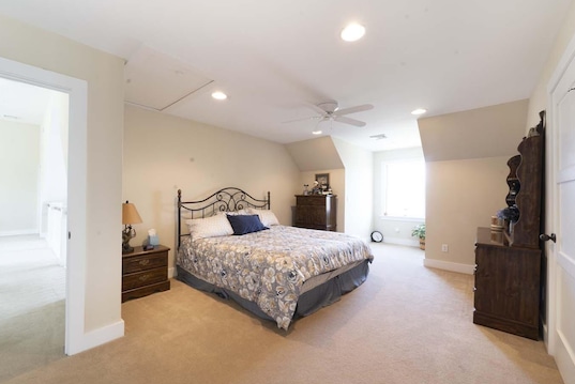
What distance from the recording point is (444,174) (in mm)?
4551

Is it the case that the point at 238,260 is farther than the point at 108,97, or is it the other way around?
the point at 238,260

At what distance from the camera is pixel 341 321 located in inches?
102

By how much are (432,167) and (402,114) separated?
1491mm

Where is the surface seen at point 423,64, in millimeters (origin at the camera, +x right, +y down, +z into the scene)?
(1255, -1184, 2300)

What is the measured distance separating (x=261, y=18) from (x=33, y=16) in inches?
64.0

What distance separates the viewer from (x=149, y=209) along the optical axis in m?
3.65

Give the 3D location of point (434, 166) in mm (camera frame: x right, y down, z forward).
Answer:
(2708, -482, 4639)

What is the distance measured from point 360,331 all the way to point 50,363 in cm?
255

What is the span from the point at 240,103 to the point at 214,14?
170cm

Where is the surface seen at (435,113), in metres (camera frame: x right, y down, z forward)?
(2.20, -1.17, 3.73)

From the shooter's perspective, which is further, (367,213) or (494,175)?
(367,213)

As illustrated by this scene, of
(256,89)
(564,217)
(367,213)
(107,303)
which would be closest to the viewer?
(564,217)

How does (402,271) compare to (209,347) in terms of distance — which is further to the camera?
(402,271)

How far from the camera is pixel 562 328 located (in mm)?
1914

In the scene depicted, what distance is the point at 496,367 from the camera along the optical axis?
1.94 m

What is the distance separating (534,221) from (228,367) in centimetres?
291

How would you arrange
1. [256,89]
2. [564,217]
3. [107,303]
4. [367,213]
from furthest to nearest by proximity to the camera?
[367,213]
[256,89]
[107,303]
[564,217]

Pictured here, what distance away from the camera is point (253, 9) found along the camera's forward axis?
5.21 ft

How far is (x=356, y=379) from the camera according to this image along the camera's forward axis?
178 centimetres

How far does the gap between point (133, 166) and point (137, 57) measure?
70.2 inches

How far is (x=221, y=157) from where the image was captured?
4.58 metres

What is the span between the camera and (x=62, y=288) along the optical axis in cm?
326
